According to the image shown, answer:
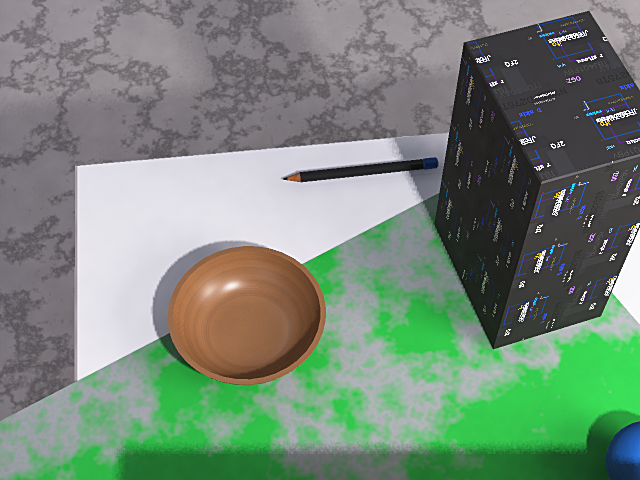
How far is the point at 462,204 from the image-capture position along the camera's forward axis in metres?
0.62

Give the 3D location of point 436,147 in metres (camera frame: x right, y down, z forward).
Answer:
(0.074, -0.059, 0.719)

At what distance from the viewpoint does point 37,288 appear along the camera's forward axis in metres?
1.41

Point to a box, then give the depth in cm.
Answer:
(541, 176), 50.7 cm

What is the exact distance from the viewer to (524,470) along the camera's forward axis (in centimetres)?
60.1

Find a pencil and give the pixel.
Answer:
(364,170)

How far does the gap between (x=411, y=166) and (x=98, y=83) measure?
980mm

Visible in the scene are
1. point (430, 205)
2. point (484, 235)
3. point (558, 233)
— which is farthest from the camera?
point (430, 205)

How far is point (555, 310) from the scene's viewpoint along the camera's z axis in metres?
0.62

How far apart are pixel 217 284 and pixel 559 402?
0.665ft

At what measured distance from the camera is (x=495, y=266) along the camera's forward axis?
0.60 metres

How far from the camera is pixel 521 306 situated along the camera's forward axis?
1.983 ft

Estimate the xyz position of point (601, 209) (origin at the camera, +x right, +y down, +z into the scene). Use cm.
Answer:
(13.5, -1.5, 54.4)

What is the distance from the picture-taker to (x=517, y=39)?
551 millimetres

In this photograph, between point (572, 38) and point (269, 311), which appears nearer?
point (572, 38)

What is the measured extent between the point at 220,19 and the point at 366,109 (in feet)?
0.89

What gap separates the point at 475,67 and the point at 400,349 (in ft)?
0.58

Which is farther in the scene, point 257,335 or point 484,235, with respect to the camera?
point 257,335

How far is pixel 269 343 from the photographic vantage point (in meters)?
0.64
